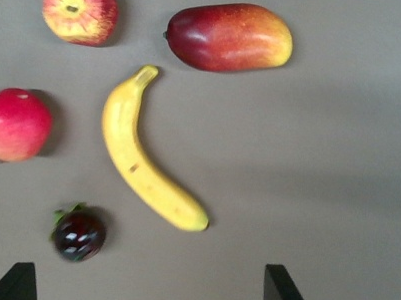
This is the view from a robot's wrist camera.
### What's the range from the camera to the banana at 126,144?
~41cm

### Does the apple at 81,7 lie farther from the camera than pixel 82,51? (Y/N)
N

### please estimate depth for the pink-red fruit at 14,124
~39cm

### Does the camera see pixel 140,249 from a shorter distance than pixel 55,10? (Y/N)
N

### Do you think pixel 211,37 or pixel 38,224 is closer to the camera?
pixel 211,37

### Estimate, in the real 3D scene, the distance from the apple at 81,7 to the pink-red fruit at 14,124.
~14cm

### Distance of pixel 220,200 from the lens?
~45cm

